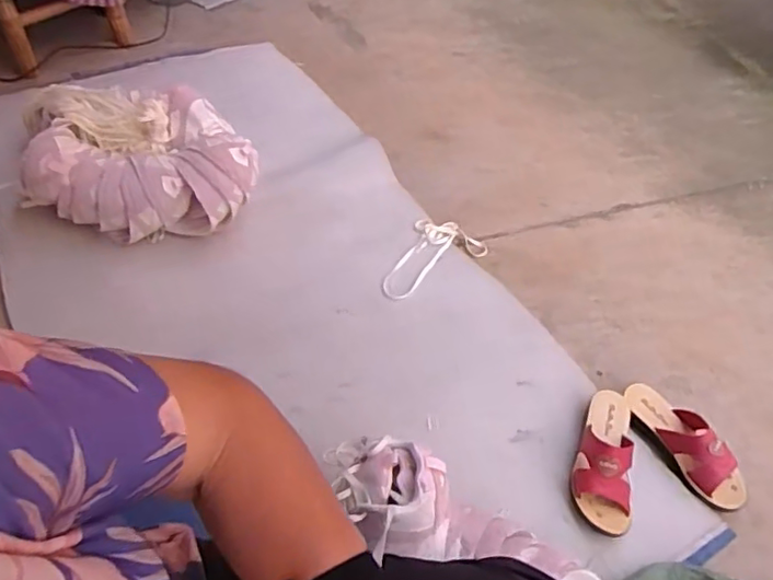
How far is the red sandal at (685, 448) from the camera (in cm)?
101.1
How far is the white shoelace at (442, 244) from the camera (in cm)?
126.9
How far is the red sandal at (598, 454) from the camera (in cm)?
98.5
